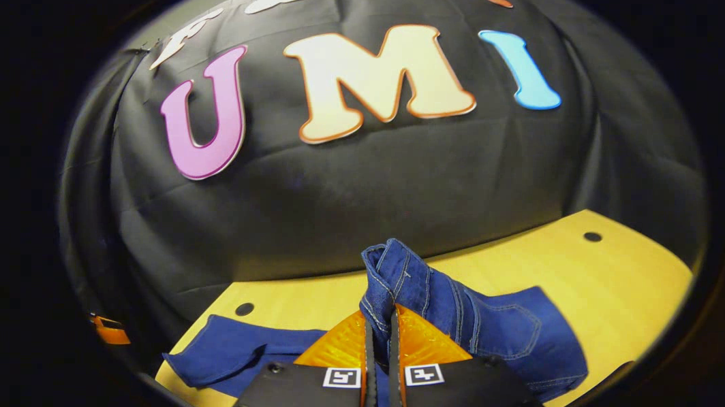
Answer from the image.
The estimated depth of the surface at (298,193) from the camera is 22.8 inches.
Of the surface at (273,139) and the surface at (456,244), the more remote from the camera is the surface at (456,244).
Taking depth into account, the surface at (456,244) and the surface at (349,298) are 14.6 inches apart.
The segment joining the surface at (451,67) and the surface at (298,193) has a length of 22.1 inches.
The distance of the surface at (536,118) from the surface at (273,139) is about 29.7 inches.
Between the surface at (451,67) and the surface at (349,298), the one closer to the camera is the surface at (451,67).
In camera coordinates, the surface at (345,58) has a depth of 17.1 inches.
